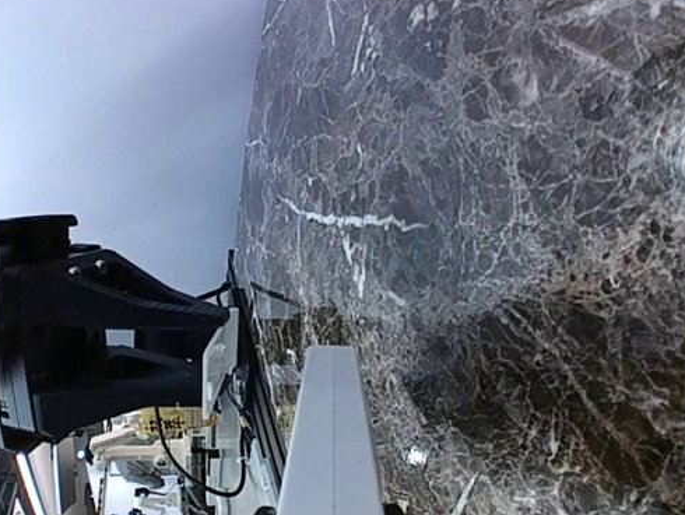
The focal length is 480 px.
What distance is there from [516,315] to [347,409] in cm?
5.8

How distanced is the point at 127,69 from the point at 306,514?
27.39 inches

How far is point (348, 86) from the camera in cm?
28.1

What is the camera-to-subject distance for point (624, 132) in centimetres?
10.0

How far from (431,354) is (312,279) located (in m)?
0.161

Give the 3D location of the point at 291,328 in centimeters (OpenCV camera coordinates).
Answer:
(-4.1, 5.7, 38.2)

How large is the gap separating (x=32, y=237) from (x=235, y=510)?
1.951 feet

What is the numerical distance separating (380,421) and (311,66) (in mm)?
279

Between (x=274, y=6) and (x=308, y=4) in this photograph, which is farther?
(x=274, y=6)

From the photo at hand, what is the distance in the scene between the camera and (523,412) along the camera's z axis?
5.05 inches

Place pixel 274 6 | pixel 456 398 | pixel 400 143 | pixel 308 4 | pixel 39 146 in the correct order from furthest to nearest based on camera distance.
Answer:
pixel 39 146, pixel 274 6, pixel 308 4, pixel 400 143, pixel 456 398

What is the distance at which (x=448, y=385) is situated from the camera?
0.552 feet

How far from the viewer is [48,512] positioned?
440.7 cm

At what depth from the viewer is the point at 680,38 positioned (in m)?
0.082

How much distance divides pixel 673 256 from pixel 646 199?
1.5 centimetres

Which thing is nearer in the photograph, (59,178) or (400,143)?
(400,143)

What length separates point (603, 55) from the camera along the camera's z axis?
0.104 meters

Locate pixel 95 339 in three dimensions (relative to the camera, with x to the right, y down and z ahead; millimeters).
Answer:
(-115, 37, 201)

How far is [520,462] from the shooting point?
126 mm

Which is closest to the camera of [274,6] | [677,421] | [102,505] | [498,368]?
[677,421]

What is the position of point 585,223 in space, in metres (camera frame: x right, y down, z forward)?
(0.062, -0.009, 0.112)

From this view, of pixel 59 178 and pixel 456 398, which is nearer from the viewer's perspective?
pixel 456 398

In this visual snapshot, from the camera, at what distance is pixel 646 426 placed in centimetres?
8.8
